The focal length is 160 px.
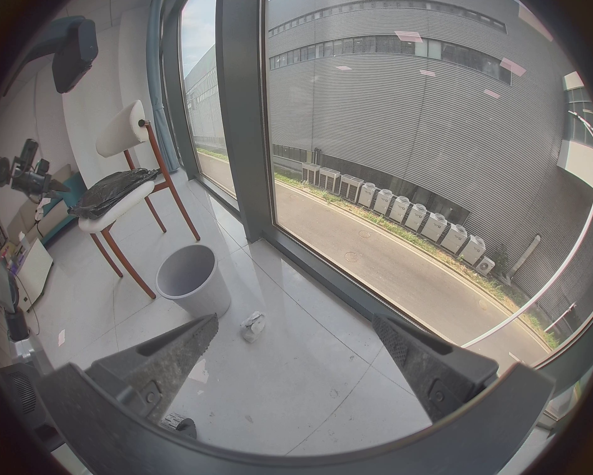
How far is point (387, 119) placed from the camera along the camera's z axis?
331 millimetres

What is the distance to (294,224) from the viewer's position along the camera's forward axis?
80.9 cm

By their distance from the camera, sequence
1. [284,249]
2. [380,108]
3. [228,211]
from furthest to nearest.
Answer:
[228,211], [284,249], [380,108]

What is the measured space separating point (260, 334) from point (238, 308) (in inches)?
5.62

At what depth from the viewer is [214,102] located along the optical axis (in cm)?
87.7

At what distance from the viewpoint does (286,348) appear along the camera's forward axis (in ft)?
1.62

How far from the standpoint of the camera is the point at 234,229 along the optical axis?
38.48 inches

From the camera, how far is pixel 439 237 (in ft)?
1.23

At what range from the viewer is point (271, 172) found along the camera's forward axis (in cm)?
72.6

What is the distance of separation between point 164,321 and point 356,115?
3.378 ft

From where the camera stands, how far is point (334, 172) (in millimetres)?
526

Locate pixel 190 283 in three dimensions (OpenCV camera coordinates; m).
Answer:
(-0.439, 0.189, 0.584)

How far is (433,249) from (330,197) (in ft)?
1.28

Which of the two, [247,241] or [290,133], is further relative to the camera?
[247,241]

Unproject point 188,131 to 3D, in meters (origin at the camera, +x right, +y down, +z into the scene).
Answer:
(-1.177, -1.162, 1.372)

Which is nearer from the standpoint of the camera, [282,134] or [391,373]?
[391,373]

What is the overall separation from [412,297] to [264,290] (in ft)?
1.94

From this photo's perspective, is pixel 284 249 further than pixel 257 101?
Yes

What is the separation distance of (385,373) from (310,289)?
43.6 centimetres

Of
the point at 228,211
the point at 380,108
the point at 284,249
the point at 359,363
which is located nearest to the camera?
the point at 380,108

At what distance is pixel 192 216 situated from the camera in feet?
3.61

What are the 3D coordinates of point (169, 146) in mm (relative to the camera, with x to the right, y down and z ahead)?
(-1809, -1298, 1745)

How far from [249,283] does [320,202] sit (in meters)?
0.46
